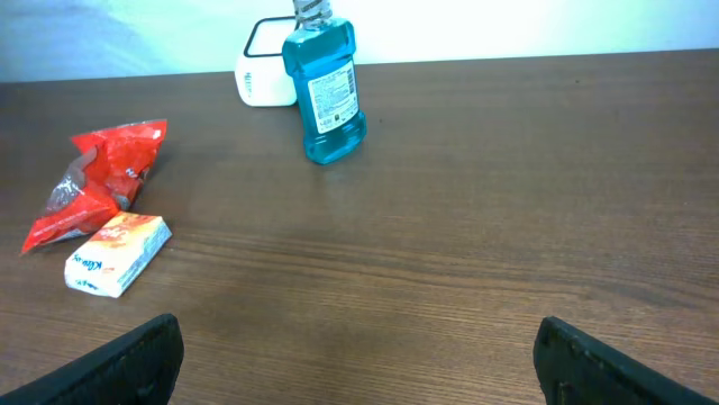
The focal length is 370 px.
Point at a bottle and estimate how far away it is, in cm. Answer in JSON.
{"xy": [318, 48], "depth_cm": 33.1}
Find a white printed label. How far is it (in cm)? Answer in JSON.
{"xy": [333, 89], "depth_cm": 36.2}
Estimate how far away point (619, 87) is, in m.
0.452
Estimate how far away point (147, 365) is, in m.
0.080
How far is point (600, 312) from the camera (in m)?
0.241
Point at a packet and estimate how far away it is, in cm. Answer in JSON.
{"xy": [96, 191], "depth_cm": 35.6}
